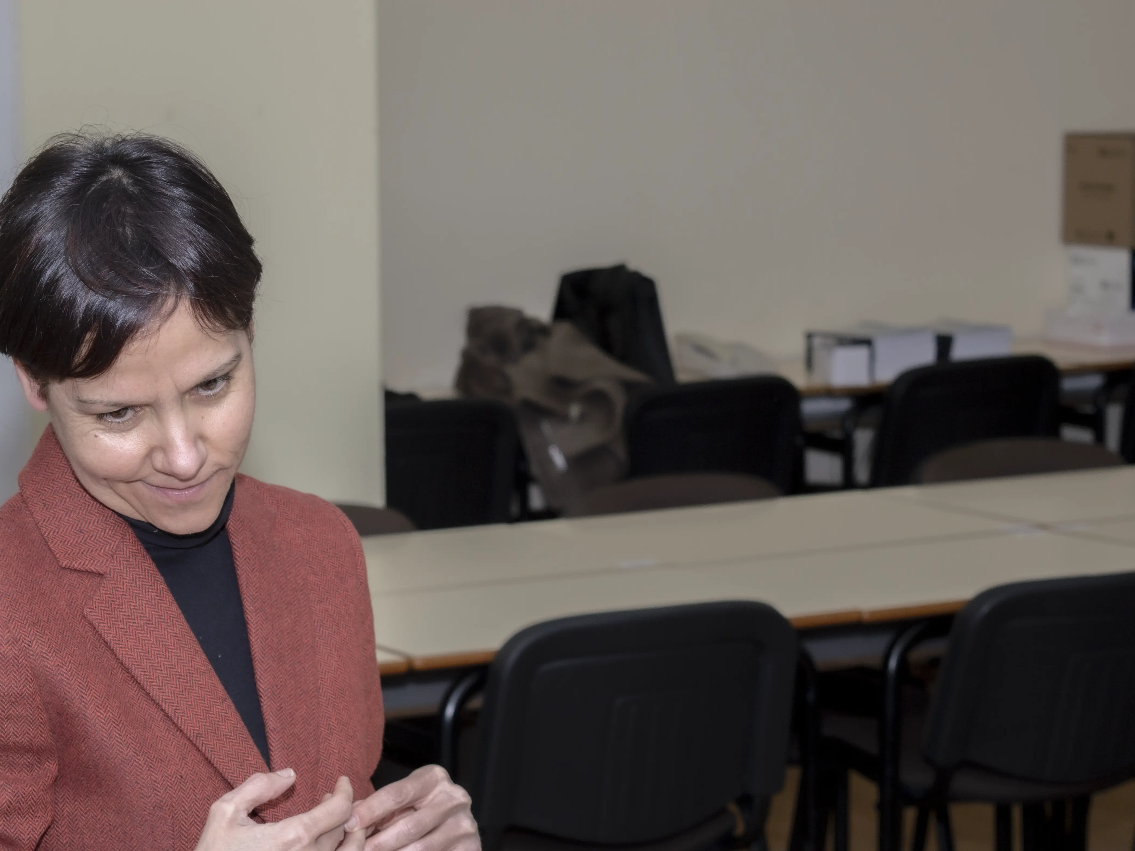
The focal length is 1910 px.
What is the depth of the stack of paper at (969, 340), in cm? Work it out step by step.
Edge pixels: (936, 340), (1012, 339)
Actual size ≈ 25.3 cm
Size in the image = √((1012 − 936)² + (340 − 339)²) = 76 px
Depth = focal length × actual size / size in the image = 1910 × 25.3 / 76 = 635.8 cm
